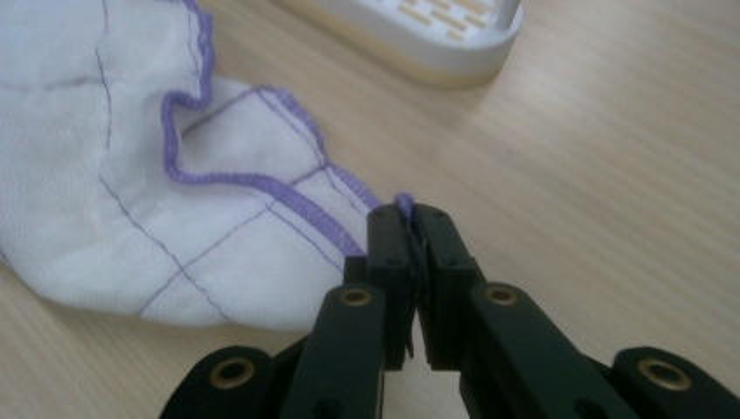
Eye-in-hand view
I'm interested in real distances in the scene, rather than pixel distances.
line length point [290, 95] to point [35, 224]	4.3 inches
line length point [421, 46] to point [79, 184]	6.0 inches
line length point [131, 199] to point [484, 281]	5.0 inches
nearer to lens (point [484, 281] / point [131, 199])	point [484, 281]
